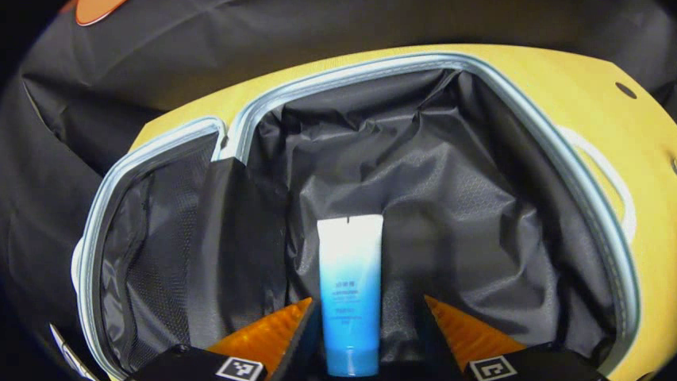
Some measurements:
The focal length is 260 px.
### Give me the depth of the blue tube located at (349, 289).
roughly 14.2 cm

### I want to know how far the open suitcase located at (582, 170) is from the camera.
roughly 10.1 cm

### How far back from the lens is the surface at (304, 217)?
roughly 20.4 cm

